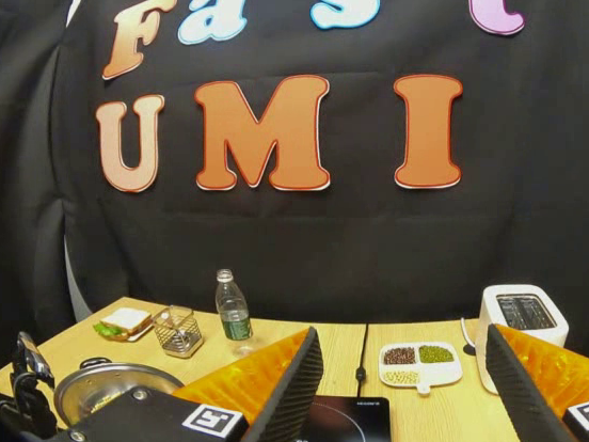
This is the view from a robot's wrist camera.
### Compute the norm of the vector from the point at [464, 70] to the point at [493, 147]. In mm, please. Answer in a sentence.
That's roughly 223 mm.

### Compute the norm of the vector from the point at [147, 69] to the point at [247, 15]. In mm, please. Answer in a sentence.
That's roughly 335 mm.

### Compute the norm of the vector from the point at [426, 22] to the point at [226, 324]. In mm, please. Answer in a sentence.
That's roughly 878 mm.

### What's the camera depth reading for the point at [464, 70]? In mm, please. Tell me briefly.
Estimated at 649 mm.

### What's the camera's distance to the point at [147, 69]? In mm, please. Tell me briefly.
Maybe 841 mm.

### In this picture, how far from the camera is the point at [493, 147]? In mm, please. Tell me briefly.
Maybe 672 mm.

### Would you say the point at [247, 15] or the point at [426, 22] is farther from the camera? Answer in a sentence.
The point at [247, 15] is farther.

